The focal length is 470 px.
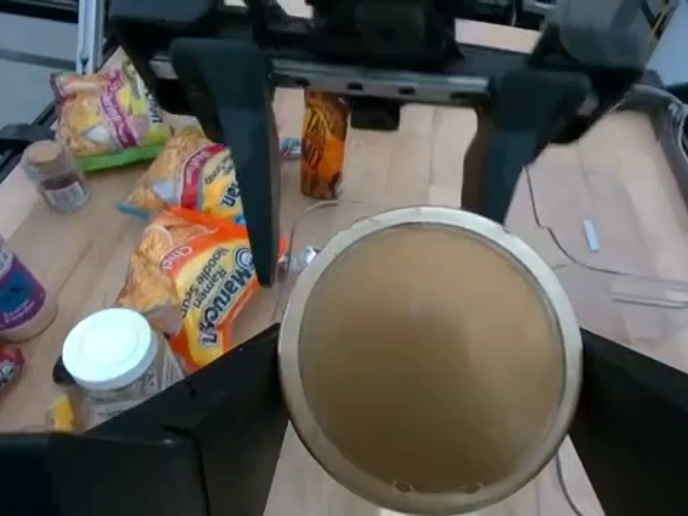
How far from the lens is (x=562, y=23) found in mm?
159

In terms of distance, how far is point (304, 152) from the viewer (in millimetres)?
456

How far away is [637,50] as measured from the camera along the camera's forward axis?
6.06 inches

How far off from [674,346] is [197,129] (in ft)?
1.64

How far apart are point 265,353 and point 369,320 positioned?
0.02 m

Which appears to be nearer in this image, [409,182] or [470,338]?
[470,338]

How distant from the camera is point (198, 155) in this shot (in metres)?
0.45

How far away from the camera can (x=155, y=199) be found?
0.41 m

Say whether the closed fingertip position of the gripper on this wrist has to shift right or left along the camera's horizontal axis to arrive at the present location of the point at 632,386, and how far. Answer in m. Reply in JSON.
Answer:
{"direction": "right", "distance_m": 0.029}

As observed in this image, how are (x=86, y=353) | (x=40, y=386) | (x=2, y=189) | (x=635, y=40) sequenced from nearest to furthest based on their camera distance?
(x=635, y=40) < (x=86, y=353) < (x=40, y=386) < (x=2, y=189)

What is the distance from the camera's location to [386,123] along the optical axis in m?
0.21

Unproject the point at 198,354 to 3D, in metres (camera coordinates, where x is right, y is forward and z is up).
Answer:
(-0.103, 0.335, -0.069)

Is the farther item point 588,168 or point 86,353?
point 588,168

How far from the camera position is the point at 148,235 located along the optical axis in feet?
1.23

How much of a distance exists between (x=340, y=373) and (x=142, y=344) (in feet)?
0.67

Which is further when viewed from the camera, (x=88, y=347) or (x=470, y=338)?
(x=88, y=347)

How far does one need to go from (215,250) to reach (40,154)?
0.19 m

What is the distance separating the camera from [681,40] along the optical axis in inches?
67.89

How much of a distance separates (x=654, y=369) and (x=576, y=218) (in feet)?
1.51

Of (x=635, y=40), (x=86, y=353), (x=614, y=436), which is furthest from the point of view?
(x=86, y=353)

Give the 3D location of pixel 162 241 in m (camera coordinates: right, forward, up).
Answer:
(-0.139, 0.366, 0.013)

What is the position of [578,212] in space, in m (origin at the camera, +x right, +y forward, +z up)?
(0.257, 0.490, 0.050)

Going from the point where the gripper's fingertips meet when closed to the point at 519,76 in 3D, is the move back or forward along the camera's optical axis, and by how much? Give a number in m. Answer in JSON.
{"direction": "forward", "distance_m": 0.047}

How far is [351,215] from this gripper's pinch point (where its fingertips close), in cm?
37.0

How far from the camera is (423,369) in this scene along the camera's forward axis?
0.295 ft

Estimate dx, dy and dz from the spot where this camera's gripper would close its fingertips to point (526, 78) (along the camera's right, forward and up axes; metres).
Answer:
(0.045, 0.047, 0.081)

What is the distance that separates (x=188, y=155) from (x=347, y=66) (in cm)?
30.4
